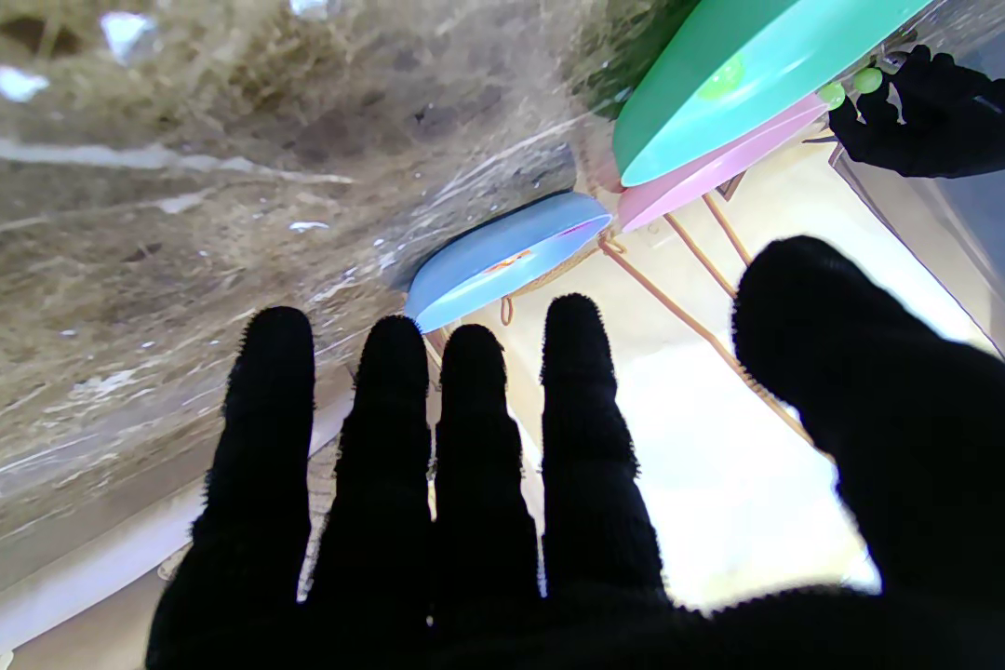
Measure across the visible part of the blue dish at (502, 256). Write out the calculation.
Physical size ≈ 12.0 cm
Edge pixels: (404, 305), (603, 206)
Size in the image = √((603 - 404)² + (305 - 206)²) = 222 px
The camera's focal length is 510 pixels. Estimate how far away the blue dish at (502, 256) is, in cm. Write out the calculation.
Distance = focal length × physical size / size in the image = 510 × 12.0 / 222 = 27.6 cm
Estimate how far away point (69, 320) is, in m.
0.144
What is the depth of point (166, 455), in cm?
45.1
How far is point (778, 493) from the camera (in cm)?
61.0
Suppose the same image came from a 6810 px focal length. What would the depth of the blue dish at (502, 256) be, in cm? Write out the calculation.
Distance = focal length × physical size / size in the image = 6810 × 12.0 / 222 = 368.1 cm
